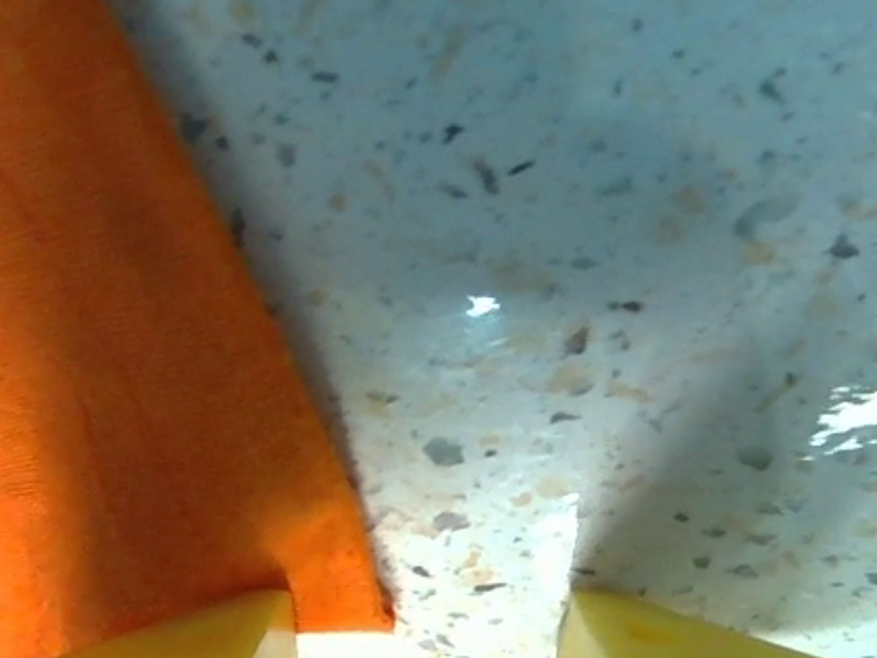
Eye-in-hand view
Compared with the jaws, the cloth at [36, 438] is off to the left.
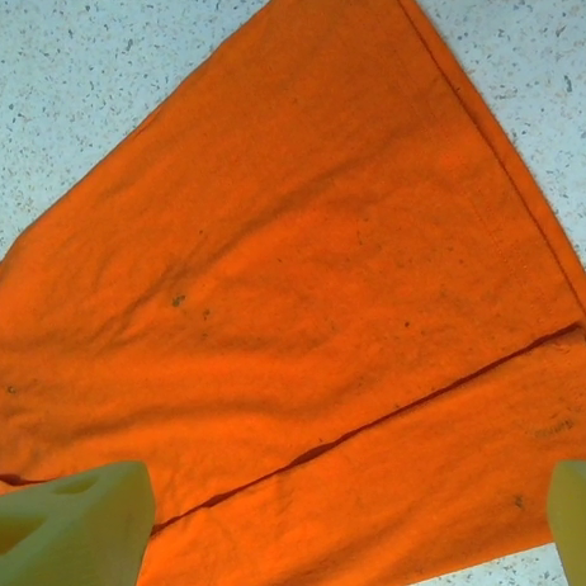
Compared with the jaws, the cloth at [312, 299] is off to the left.
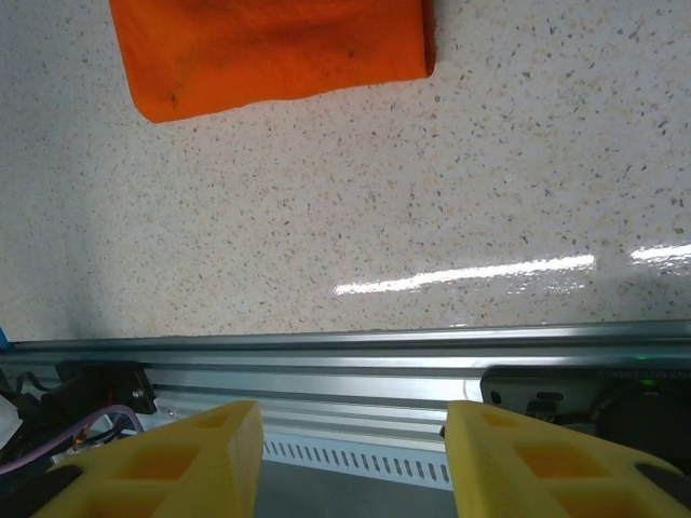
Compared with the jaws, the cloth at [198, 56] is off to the left.
